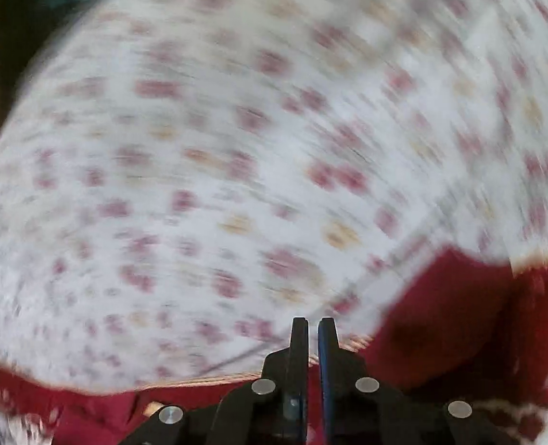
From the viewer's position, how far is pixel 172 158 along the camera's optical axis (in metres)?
0.30

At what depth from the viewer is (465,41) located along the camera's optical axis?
20.3 centimetres

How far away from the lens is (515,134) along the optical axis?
0.19 meters

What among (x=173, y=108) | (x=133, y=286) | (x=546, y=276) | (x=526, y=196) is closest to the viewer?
(x=546, y=276)

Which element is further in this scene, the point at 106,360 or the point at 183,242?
the point at 106,360

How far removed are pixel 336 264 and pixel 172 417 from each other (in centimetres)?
19.8

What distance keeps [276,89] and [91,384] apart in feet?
1.71

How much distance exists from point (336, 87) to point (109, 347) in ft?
1.37

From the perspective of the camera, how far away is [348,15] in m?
0.22

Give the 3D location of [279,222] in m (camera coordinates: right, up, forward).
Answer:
(0.005, 0.000, 0.264)

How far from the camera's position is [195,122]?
28.6 centimetres

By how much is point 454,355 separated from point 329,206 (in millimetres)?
161

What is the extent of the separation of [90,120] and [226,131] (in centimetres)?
18.5

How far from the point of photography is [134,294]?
0.32 m

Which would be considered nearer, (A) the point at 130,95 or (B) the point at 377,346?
(B) the point at 377,346

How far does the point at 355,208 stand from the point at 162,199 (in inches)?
8.06

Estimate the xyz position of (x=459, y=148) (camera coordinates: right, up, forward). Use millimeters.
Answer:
(151, 66, 207)

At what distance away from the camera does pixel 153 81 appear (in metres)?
0.28

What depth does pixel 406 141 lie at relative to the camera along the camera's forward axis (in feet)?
0.75

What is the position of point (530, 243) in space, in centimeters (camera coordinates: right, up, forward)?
(22.2, -1.2, 18.6)

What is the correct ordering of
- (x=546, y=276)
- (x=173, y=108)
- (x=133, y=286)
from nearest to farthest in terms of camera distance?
(x=546, y=276) < (x=173, y=108) < (x=133, y=286)

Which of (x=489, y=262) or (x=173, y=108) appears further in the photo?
(x=173, y=108)

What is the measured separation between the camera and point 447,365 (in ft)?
0.59
